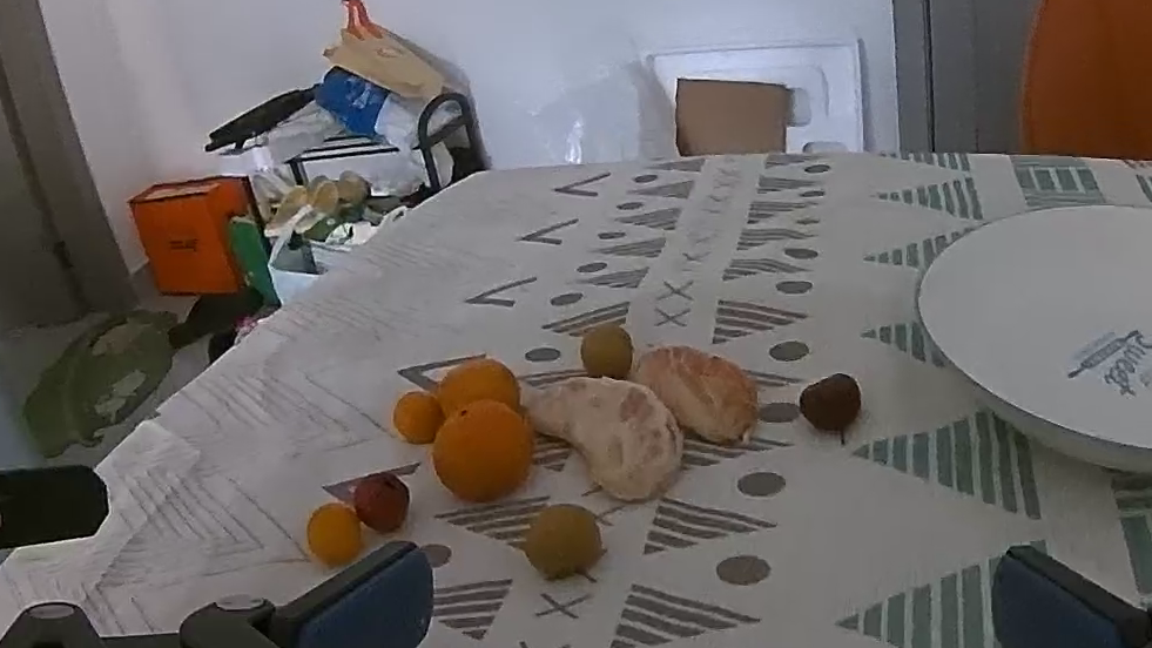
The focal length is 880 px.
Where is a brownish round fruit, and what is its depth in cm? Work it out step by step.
Pixel: (561, 541)
Endpoints: (525, 553), (599, 527)
Size in the image = √((599 - 525)² + (553 - 527)²) = 78 px
True size ≈ 2.9 cm
Distance = focal length · true size / size in the image = 880 · 2.9 / 78 = 32.7 cm
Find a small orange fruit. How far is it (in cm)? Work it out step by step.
Pixel: (483, 446)
Endpoints: (439, 477), (529, 426)
Size in the image = √((529 - 439)² + (477 - 426)²) = 103 px
True size ≈ 4.3 cm
Distance = focal length · true size / size in the image = 880 · 4.3 / 103 = 36.7 cm
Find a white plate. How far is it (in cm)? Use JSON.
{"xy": [1142, 341], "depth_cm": 38.0}
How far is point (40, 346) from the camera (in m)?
2.307
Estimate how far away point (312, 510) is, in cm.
35.7
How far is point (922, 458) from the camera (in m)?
0.340
